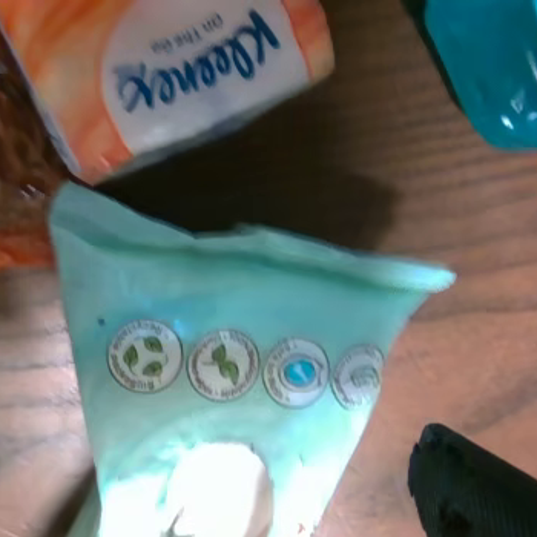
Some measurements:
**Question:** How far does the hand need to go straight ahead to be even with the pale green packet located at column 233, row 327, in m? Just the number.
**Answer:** 0.011

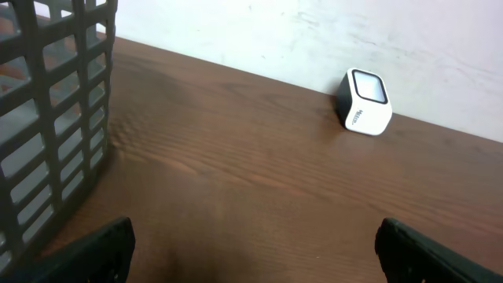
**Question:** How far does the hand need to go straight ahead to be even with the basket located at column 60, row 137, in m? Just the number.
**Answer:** 0.075

